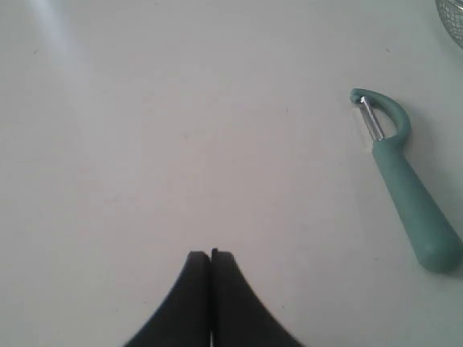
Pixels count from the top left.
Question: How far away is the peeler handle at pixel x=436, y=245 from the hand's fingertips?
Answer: 15.7 centimetres.

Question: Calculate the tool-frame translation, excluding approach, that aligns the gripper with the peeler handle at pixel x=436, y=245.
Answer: Right: 12.4 centimetres, down: 3.9 centimetres.

